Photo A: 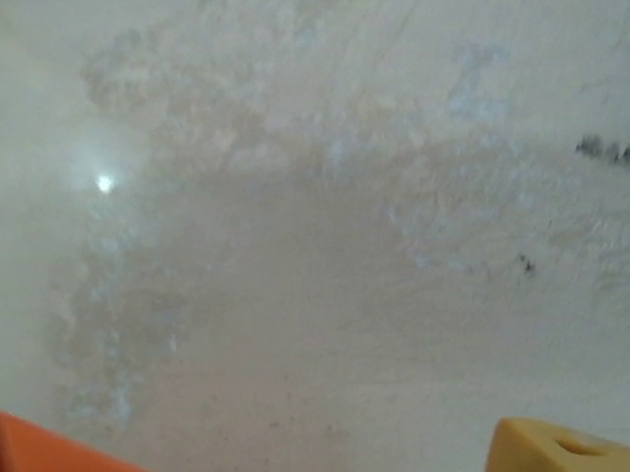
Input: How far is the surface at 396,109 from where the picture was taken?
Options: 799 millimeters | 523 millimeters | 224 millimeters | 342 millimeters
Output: 342 millimeters
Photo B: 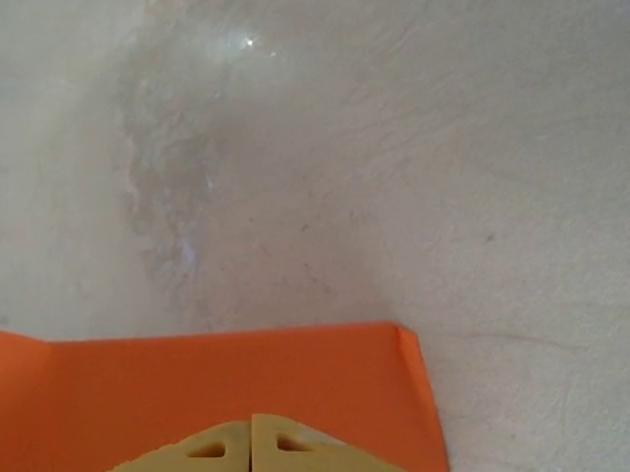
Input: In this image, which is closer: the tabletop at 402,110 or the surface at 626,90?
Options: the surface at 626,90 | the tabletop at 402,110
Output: the surface at 626,90
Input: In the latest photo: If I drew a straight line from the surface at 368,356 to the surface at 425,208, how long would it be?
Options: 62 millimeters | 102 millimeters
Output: 62 millimeters
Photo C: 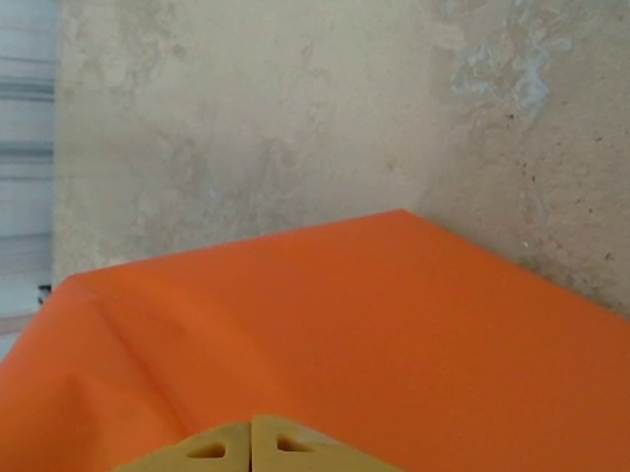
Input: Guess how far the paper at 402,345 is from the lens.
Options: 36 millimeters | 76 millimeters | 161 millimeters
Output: 161 millimeters
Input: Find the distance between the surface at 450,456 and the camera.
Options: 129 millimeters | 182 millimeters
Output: 129 millimeters
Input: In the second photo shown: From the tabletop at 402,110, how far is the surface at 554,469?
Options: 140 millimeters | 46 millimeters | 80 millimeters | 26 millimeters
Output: 140 millimeters
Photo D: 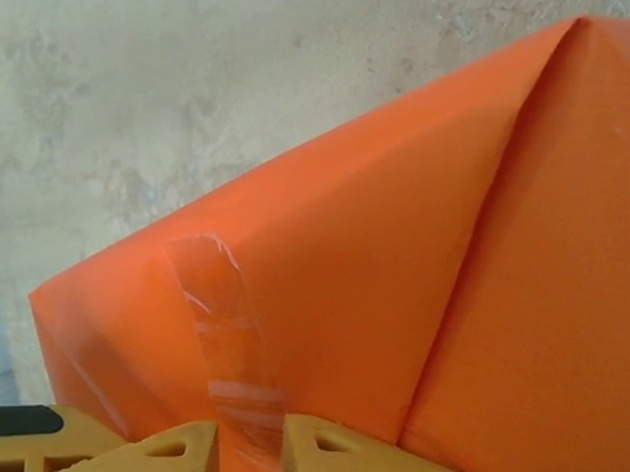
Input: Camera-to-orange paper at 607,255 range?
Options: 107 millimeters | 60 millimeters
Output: 60 millimeters
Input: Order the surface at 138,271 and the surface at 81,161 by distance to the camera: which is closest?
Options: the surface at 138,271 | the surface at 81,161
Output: the surface at 138,271
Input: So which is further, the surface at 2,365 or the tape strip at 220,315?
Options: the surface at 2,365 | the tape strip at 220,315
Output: the surface at 2,365
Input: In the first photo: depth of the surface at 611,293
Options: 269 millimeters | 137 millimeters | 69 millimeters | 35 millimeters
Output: 269 millimeters
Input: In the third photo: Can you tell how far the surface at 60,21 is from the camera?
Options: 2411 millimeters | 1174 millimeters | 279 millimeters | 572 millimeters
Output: 572 millimeters
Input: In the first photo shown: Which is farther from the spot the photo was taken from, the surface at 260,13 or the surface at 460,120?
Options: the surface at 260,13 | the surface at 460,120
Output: the surface at 260,13
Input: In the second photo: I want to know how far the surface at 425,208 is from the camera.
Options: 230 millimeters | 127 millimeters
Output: 230 millimeters
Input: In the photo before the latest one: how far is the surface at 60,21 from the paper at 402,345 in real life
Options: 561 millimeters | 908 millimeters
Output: 561 millimeters
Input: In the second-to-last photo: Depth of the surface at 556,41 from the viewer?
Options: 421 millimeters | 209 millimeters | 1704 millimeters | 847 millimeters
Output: 209 millimeters
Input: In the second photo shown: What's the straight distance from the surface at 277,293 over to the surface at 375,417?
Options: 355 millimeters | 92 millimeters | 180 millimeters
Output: 92 millimeters
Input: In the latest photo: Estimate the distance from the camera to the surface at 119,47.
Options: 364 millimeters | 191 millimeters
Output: 364 millimeters
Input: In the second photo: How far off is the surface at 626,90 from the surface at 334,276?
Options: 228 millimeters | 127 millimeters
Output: 127 millimeters
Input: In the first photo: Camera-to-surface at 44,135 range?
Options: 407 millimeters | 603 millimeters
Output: 407 millimeters
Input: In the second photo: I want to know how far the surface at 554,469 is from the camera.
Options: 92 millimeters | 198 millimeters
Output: 198 millimeters
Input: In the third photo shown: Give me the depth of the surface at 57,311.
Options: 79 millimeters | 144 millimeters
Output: 144 millimeters
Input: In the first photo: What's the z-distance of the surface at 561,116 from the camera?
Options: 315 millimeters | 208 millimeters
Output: 315 millimeters
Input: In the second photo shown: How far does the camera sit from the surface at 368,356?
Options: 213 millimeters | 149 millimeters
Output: 213 millimeters
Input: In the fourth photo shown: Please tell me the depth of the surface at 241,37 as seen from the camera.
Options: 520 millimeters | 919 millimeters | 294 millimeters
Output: 294 millimeters
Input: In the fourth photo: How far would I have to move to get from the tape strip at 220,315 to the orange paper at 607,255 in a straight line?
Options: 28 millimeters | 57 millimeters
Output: 57 millimeters
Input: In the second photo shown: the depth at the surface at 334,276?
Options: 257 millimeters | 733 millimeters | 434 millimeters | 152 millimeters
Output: 257 millimeters
